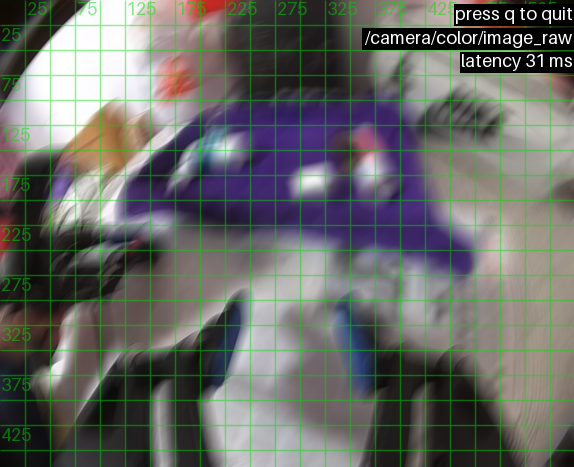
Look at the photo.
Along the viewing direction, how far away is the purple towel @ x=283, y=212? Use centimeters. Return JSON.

{"result_cm": 16.6}

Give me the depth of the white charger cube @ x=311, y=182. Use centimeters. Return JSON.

{"result_cm": 17.8}

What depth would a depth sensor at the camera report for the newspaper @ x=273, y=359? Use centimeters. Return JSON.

{"result_cm": 13.0}

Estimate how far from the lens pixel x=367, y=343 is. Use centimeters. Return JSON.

{"result_cm": 7.7}

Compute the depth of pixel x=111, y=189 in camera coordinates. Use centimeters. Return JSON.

{"result_cm": 32.1}

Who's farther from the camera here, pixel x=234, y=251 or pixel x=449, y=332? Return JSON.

{"result": "pixel x=234, y=251"}

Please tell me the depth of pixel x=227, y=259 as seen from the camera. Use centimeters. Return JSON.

{"result_cm": 18.3}

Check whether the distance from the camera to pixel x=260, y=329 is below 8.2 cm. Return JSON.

{"result": false}

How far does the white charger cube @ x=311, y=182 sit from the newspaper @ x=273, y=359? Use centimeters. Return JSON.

{"result_cm": 13.8}

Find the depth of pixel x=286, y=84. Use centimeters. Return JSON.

{"result_cm": 33.8}

